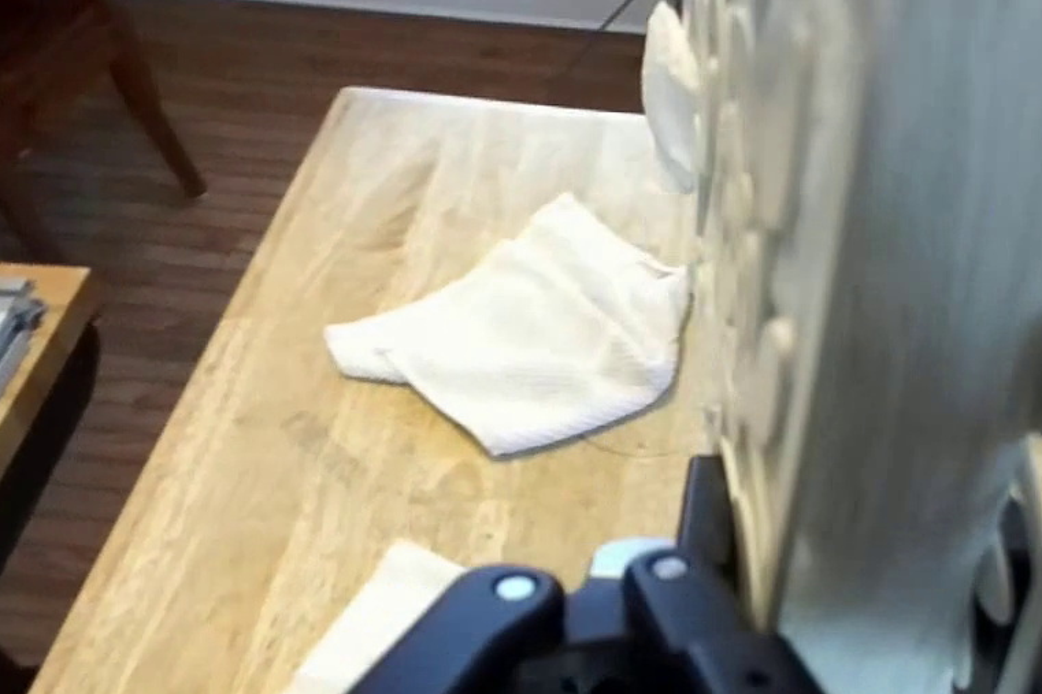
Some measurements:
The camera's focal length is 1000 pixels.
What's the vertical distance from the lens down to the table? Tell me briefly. The camera is 0.528 m above the table.
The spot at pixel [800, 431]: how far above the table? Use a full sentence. Relative to the table, the height of the spot at pixel [800, 431] is 0.437 m.
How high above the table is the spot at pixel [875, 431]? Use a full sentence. Measured up from the table, the spot at pixel [875, 431] is at 0.437 m.
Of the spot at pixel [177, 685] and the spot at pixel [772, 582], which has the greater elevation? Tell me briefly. The one that's higher is the spot at pixel [772, 582].
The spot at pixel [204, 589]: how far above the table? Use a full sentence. Measured up from the table, the spot at pixel [204, 589] is at 0.000 m.
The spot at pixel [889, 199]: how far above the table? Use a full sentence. Relative to the table, the height of the spot at pixel [889, 199] is 0.465 m.
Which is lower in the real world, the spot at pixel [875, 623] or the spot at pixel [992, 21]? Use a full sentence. Of the spot at pixel [875, 623] and the spot at pixel [992, 21], the spot at pixel [875, 623] is lower.
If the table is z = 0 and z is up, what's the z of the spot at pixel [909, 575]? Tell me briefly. The spot at pixel [909, 575] is 0.413 m above the table.
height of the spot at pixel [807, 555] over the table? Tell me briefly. The spot at pixel [807, 555] is 0.417 m above the table.
